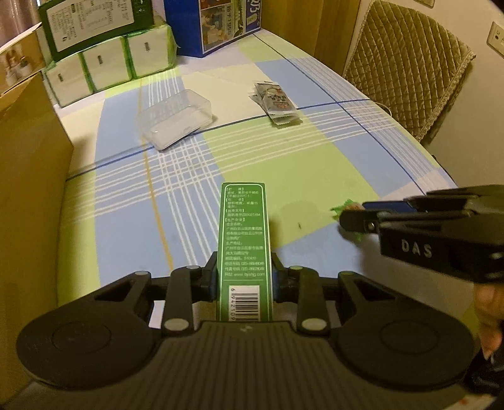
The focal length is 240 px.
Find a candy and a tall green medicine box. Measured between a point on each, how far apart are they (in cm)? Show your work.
Candy: at (346, 208), depth ≈ 19.1 cm
Tall green medicine box: at (244, 239), depth ≈ 13.2 cm
Difference in the image plane ≈ 9.0 cm
Depth difference = 19.1 − 13.2 = 5.9 cm
Straight-line distance = √(difference in the image plane² + depth difference²) = √(9.0² + 5.9²) = 10.8 cm
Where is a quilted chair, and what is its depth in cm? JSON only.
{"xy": [409, 63], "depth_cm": 53.2}
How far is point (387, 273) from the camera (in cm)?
18.5
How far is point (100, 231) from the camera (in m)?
0.204
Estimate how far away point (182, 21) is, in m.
0.363
